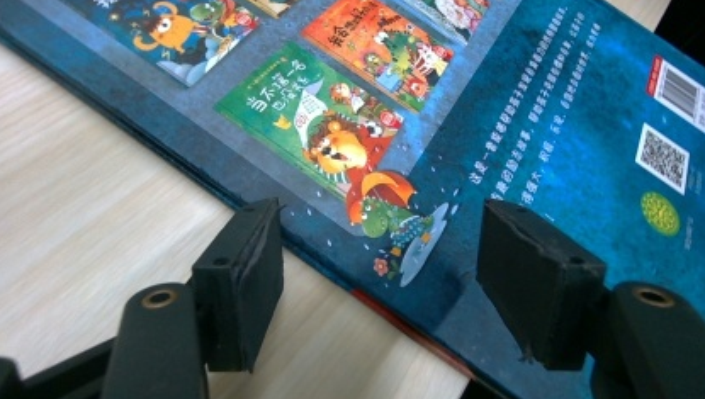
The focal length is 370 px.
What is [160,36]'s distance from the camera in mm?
122

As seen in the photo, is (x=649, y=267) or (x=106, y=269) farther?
(x=649, y=267)

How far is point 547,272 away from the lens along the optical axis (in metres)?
0.069

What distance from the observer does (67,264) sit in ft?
0.356

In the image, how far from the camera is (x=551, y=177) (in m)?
0.149

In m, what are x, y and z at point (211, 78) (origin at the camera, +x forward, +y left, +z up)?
(0.119, 0.045, 0.039)

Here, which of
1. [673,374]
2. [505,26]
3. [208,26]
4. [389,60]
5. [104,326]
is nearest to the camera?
[673,374]

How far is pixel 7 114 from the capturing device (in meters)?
0.121

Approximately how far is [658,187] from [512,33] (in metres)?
0.100

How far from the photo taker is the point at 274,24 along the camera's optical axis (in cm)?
14.5

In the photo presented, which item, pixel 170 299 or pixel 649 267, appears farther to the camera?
pixel 649 267

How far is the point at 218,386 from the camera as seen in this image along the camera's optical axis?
95 mm

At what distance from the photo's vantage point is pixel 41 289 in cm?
10.4

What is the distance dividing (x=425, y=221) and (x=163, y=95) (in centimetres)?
8.8

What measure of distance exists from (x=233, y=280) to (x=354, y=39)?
123 mm

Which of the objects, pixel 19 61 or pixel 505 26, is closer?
pixel 19 61

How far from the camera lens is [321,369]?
0.375 feet

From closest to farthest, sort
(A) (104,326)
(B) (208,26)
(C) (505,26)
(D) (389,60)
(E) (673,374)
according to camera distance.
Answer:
(E) (673,374), (A) (104,326), (B) (208,26), (D) (389,60), (C) (505,26)

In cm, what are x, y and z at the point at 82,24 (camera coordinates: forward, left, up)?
(11.5, 8.5, 5.5)

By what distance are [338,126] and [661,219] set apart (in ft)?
0.478

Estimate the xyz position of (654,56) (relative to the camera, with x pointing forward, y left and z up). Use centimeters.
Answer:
(20.8, -17.2, 8.1)

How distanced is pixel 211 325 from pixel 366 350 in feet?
0.214

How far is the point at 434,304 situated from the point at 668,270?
111 mm
